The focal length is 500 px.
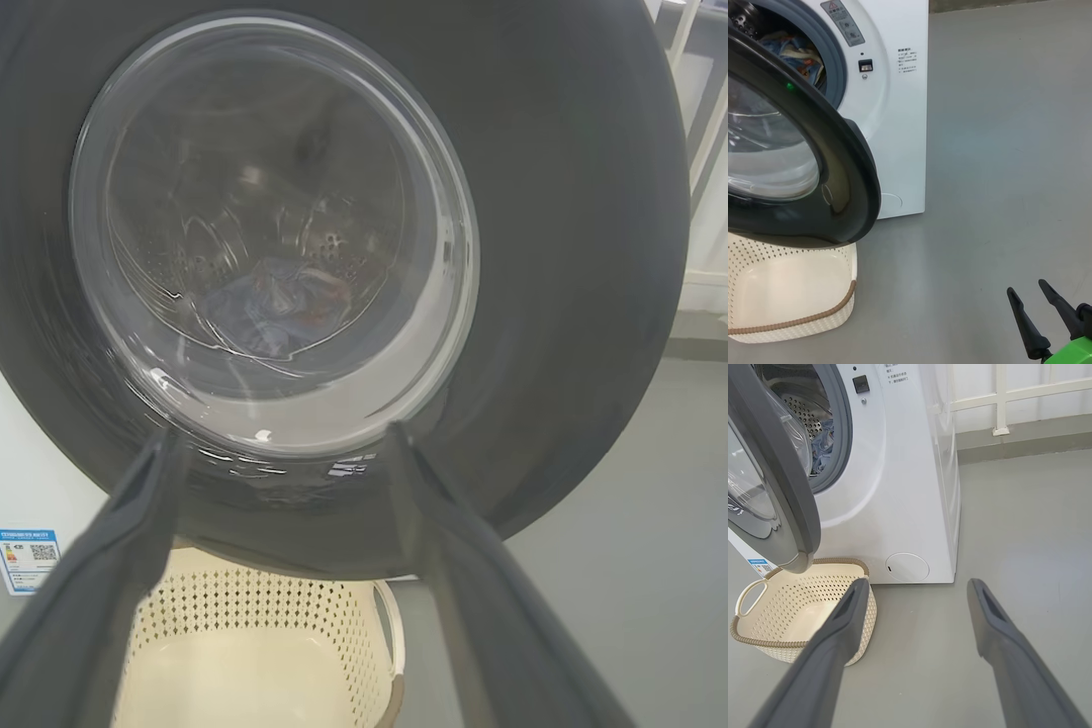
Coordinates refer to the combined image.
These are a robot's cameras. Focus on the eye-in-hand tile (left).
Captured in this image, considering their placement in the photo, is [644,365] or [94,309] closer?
[644,365]

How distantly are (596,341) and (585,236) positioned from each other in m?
0.06

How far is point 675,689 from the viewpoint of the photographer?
0.60 m

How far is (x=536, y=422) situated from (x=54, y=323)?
1.202 ft

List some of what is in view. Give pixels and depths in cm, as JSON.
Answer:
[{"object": "washing machine door", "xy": [561, 252], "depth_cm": 27.0}, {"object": "cream basket", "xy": [249, 646], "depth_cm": 56.3}]

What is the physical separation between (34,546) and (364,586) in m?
0.36

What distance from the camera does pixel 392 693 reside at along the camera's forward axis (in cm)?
42.4

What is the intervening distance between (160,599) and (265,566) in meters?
0.22

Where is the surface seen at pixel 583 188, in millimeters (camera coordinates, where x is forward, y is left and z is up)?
(252, -107, 86)

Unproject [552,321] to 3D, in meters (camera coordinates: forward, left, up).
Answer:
(0.285, -0.103, 0.024)

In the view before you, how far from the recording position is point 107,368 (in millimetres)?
403

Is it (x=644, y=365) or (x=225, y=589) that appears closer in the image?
(x=644, y=365)

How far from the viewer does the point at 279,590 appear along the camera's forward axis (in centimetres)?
56.2

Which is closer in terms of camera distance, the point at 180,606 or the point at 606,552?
the point at 180,606

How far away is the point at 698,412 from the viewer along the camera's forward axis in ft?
4.13

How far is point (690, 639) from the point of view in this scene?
67.0cm

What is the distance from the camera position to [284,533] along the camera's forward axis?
37.4cm

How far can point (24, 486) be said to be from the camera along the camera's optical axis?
45.9 cm
